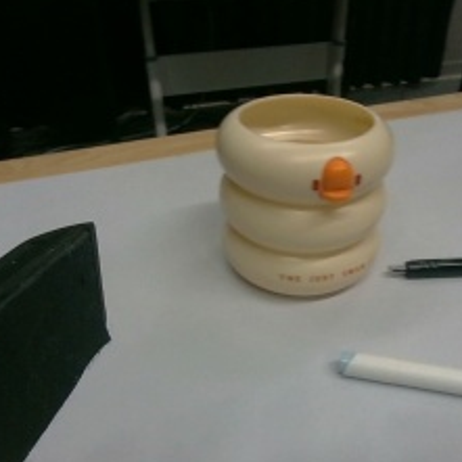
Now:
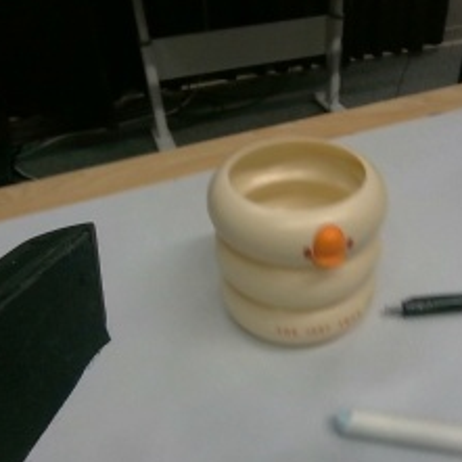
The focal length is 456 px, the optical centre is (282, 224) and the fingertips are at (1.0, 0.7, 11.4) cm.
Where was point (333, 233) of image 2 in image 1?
[342, 165]
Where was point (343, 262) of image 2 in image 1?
[350, 203]
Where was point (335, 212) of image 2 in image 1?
[344, 146]
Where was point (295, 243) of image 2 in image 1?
[304, 175]
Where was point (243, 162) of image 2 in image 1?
[254, 110]
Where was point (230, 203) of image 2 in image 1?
[241, 140]
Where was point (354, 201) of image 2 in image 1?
[362, 140]
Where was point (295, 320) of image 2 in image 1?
[300, 267]
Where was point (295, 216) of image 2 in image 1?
[305, 149]
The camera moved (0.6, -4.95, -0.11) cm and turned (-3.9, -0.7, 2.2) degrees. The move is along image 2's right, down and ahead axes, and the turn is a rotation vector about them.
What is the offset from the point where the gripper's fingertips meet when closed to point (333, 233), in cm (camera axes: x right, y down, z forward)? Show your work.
Match in image 1: (342, 165)
Lens distortion: small
With the camera's turn undone = (342, 165) rotated by (3.9, 0.7, -2.2) degrees = (345, 131)
Disparity in y = 131 − 233 = -102 px
Pixels from centre = 131 − 224 = -93 px
Depth = (focal length × move down − pixels from centre × move ahead) / disparity = (456 × (-4.95) − (-93) × (-0.11)) / (-102) = (-2257.2 − 10.23) / (-102) = -2267.43 / (-102) = 22.2 cm
Right of the camera = (x − centre x) × depth / focal length = (333 − 282) × 22.2 / 456 = 2.5 cm
Down from the camera = (y − centre y) × depth / focal length = (233 − 224) × 22.2 / 456 = 0.4 cm
From the fingertips = (right, down, depth) − fingertips = (2.5, 0.4, 22.2) − (1.0, 0.7, 11.4) = (1.5, -0.3, 10.8) cm
Between the fingers? no
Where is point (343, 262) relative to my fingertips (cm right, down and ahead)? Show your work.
Match in image 1: (350, 203)
Lens distortion: small
With the camera's turn undone = (350, 203) rotated by (3.9, 0.7, -2.2) degrees = (355, 169)
Disparity in y = 169 − 262 = -93 px
Pixels from centre = 169 − 224 = -55 px
Depth = (focal length × move down − pixels from centre × move ahead) / disparity = (456 × (-4.95) − (-55) × (-0.11)) / (-93) = (-2257.2 − 6.05) / (-93) = -2263.25 / (-93) = 24.3 cm
Right of the camera = (x − centre x) × depth / focal length = (343 − 282) × 24.3 / 456 = 3.3 cm
Down from the camera = (y − centre y) × depth / focal length = (262 − 224) × 24.3 / 456 = 2.0 cm
From the fingertips = (right, down, depth) − fingertips = (3.3, 2.0, 24.3) − (1.0, 0.7, 11.4) = (2.3, 1.3, 12.9) cm
Between the fingers? no
